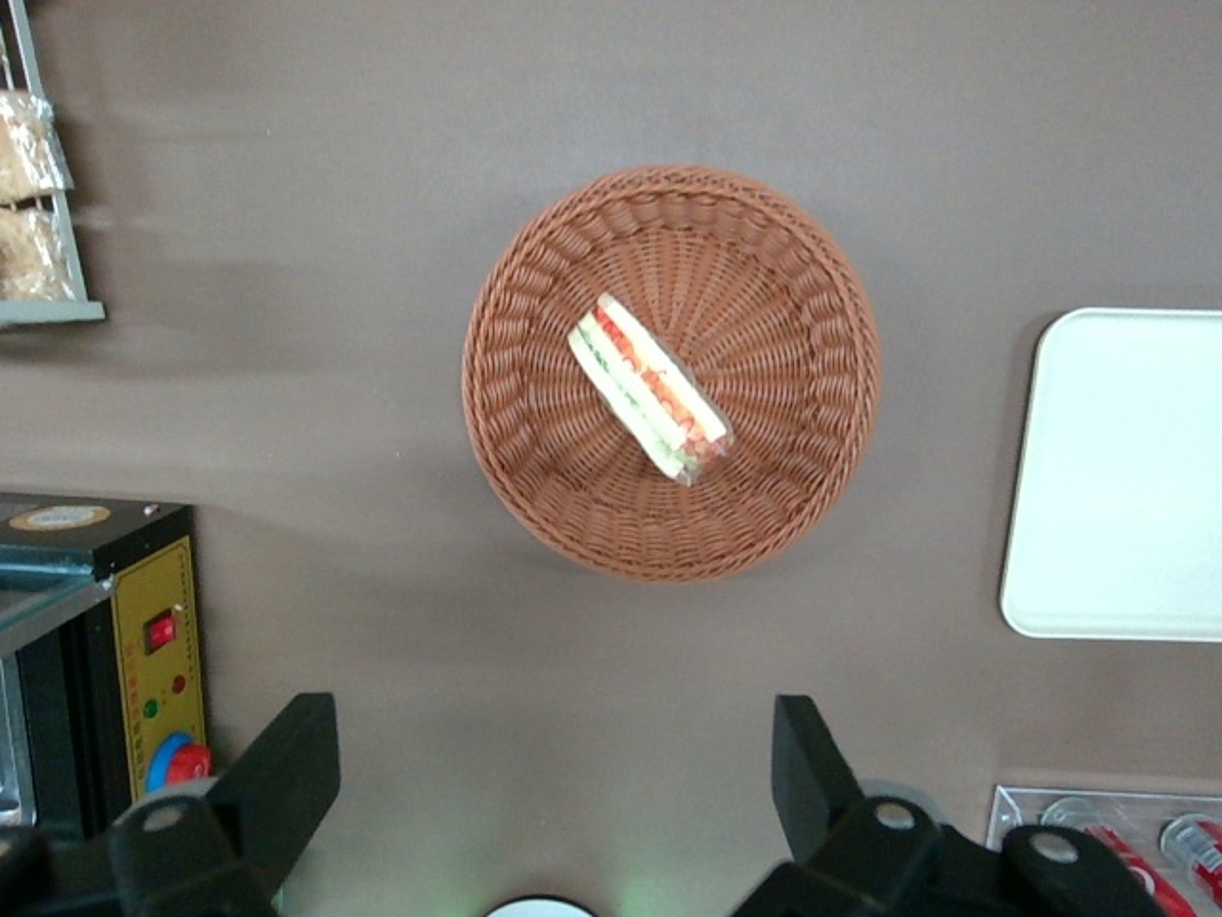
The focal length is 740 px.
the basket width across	29.1 centimetres
